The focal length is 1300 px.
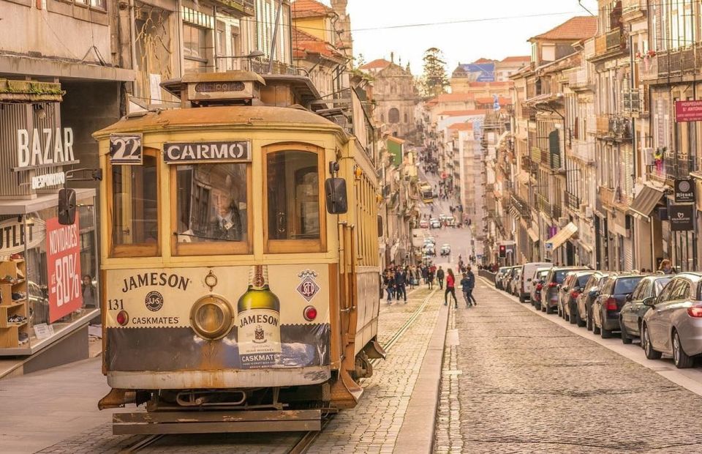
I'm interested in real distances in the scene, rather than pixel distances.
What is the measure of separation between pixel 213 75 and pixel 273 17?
1554 inches

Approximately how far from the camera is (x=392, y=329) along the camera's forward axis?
35000 millimetres

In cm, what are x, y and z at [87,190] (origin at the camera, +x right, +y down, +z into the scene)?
(-482, -68, 2380)

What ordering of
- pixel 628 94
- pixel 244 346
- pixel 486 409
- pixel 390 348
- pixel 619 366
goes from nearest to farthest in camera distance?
1. pixel 244 346
2. pixel 486 409
3. pixel 619 366
4. pixel 390 348
5. pixel 628 94

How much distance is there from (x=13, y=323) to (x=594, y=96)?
2088 inches

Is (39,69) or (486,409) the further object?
(39,69)

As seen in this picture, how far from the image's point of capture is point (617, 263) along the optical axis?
63312mm

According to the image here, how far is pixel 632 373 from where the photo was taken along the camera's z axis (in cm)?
1914

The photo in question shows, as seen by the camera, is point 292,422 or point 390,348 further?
point 390,348

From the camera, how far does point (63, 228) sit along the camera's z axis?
2205 cm

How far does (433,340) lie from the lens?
2883cm

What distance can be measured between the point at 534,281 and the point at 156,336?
39.1m

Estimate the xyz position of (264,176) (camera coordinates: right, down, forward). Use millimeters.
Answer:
(-824, -476, 12375)

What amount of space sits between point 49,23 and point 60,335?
17.4 ft

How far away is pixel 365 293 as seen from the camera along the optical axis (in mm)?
15492

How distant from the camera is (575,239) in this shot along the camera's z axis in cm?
7800

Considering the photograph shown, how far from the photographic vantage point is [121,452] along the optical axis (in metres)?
11.8

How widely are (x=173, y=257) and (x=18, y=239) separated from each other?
27.4 feet

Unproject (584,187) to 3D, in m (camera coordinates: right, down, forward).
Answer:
(13.50, -2.26, 75.19)

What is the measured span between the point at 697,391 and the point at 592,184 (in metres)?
56.4

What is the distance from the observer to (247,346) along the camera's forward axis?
39.7 feet

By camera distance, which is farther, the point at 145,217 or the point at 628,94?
the point at 628,94

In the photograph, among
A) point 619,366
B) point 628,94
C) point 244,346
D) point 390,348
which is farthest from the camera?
point 628,94
